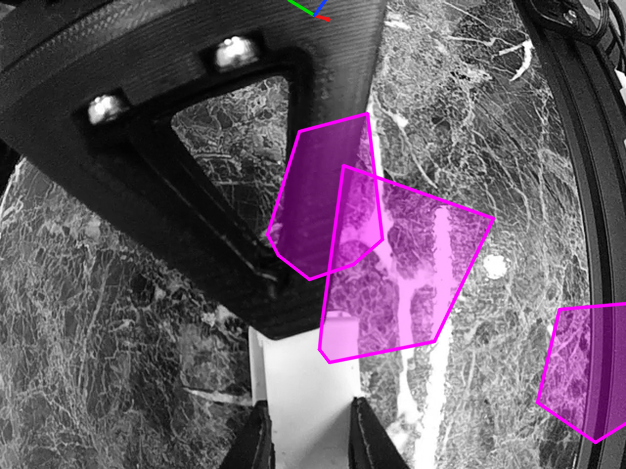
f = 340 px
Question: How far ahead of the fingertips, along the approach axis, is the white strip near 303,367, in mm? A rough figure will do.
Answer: About 12 mm

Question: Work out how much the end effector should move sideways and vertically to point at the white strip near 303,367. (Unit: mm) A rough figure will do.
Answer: 3 mm left and 9 mm up

